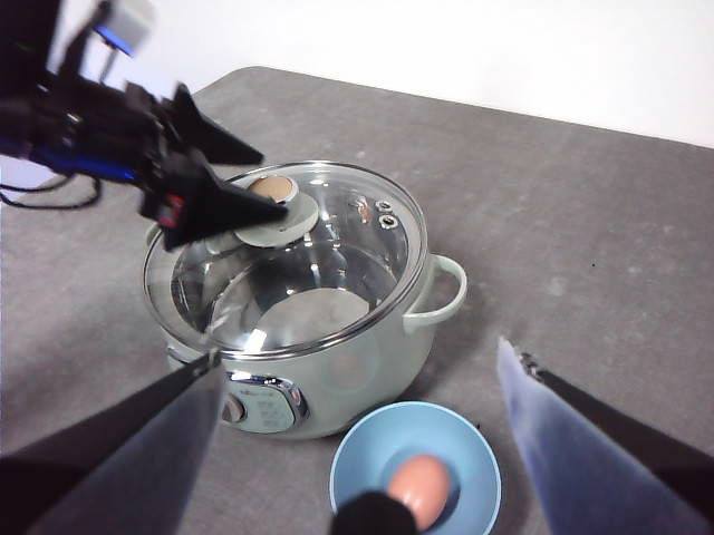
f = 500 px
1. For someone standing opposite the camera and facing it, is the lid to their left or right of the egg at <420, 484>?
Right.
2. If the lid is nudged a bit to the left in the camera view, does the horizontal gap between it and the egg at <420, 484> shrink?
No.
